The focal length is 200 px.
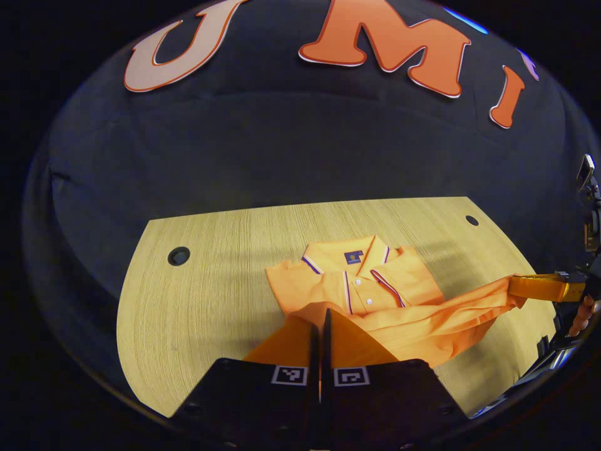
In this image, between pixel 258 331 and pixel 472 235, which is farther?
pixel 472 235

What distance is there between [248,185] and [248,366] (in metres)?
0.444

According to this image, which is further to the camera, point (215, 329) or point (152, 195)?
point (152, 195)

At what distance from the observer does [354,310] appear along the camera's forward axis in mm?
295

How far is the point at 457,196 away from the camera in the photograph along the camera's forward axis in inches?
22.75

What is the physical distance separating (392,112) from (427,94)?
0.362 ft

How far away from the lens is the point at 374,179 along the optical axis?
0.491 m

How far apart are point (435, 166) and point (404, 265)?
359 mm

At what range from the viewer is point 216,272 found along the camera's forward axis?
0.364 m

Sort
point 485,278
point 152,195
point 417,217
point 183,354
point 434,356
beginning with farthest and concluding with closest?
point 417,217 > point 152,195 > point 485,278 > point 183,354 > point 434,356

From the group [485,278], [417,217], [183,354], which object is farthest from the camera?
[417,217]

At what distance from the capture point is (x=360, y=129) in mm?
374

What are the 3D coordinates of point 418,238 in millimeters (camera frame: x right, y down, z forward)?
(289, 36, 431)

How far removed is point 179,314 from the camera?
28.4 cm

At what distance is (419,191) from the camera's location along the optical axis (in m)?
0.545

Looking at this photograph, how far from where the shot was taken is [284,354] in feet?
0.270

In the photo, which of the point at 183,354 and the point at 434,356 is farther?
the point at 183,354

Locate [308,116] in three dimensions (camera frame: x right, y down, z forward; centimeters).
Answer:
(1.1, -24.6, 34.5)

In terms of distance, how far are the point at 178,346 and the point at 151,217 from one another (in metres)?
0.419

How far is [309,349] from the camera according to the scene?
0.087 metres

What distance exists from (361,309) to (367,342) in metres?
0.231

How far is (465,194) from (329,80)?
0.674 meters

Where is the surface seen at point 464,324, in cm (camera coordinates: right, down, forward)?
(24.2, 16.9, 18.8)
